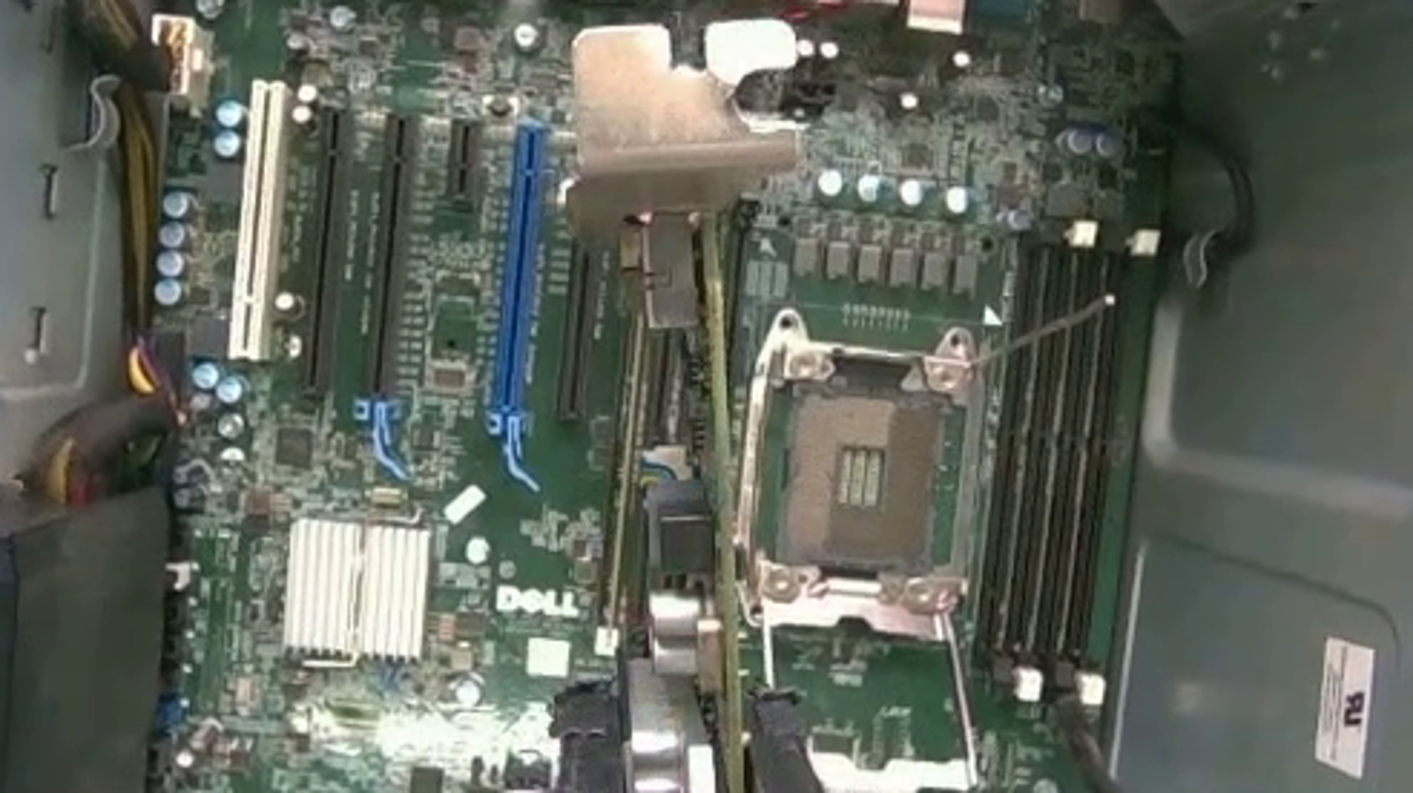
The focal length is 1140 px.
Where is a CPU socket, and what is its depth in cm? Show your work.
Location: (845, 524)
Endpoints: (843, 618), (870, 349)
Size in the image = sqrt((870 - 843)^2 + (618 - 349)^2) = 270 px
True size ≈ 8.6 cm
Distance = focal length * true size / size in the image = 1140 * 8.6 / 270 = 36.3 cm
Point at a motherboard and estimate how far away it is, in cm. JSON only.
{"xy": [417, 409], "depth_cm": 36.0}
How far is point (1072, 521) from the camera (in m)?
0.368
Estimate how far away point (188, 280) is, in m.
0.354
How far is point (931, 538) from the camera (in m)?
0.366
